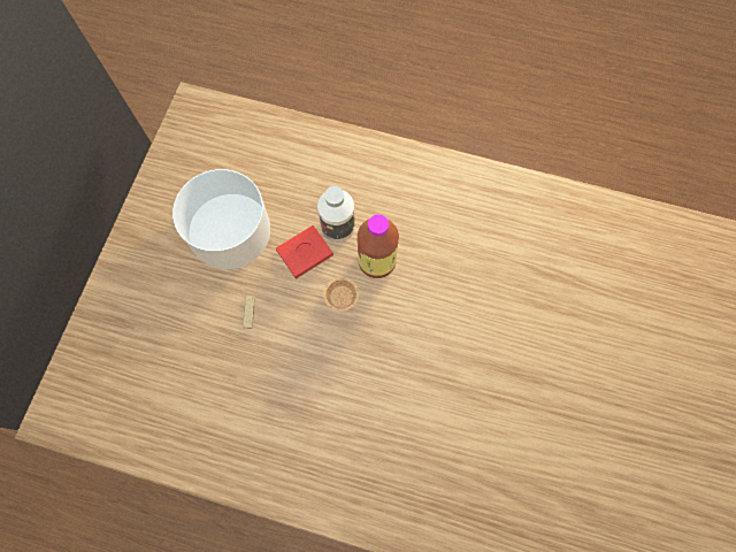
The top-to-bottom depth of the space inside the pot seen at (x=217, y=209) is 84 millimetres.
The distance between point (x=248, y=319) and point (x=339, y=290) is 154 millimetres.
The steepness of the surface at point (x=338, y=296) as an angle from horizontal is 1 degree.
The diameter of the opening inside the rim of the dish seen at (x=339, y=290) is 49 millimetres.
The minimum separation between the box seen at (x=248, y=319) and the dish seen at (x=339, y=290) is 114 millimetres.
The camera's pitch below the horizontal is 71 degrees.
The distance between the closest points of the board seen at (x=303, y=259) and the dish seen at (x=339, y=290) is 42 millimetres.
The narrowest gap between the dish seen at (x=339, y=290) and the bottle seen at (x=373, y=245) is 27 millimetres.
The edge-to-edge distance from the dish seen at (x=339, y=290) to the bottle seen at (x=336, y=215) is 70 millimetres.
